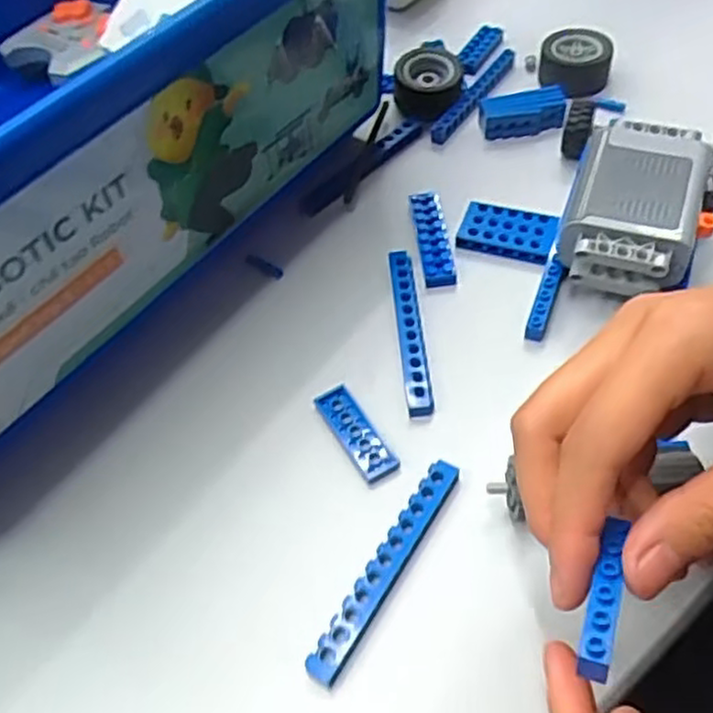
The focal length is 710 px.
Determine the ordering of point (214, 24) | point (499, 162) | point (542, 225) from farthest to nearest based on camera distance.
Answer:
point (499, 162) → point (542, 225) → point (214, 24)

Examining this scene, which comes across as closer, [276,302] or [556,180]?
[276,302]

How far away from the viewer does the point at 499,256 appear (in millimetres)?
360

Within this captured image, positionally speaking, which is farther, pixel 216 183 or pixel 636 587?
pixel 216 183

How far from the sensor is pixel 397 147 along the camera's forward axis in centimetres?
41.7

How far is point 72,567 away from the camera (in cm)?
29.0

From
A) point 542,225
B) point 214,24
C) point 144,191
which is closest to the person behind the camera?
point 214,24

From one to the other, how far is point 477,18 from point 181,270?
1.290ft

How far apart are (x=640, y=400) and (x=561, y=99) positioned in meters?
0.28

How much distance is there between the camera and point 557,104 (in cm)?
41.1

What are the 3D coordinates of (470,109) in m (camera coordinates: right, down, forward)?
(0.069, -0.150, 0.431)

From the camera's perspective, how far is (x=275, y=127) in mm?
341

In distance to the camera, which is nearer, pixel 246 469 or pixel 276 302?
pixel 246 469

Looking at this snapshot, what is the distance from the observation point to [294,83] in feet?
1.11

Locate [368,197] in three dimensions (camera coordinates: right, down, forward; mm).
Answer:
(7, -90, 399)

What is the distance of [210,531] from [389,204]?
0.20 m

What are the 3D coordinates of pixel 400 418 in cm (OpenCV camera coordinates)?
(1.9, 2.7, 31.0)

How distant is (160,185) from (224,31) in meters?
0.07

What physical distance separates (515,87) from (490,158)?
0.07m

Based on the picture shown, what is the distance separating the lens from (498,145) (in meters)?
0.42

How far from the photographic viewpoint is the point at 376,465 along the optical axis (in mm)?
294

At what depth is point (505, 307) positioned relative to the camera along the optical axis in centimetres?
34.4

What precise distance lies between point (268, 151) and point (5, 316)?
148 millimetres
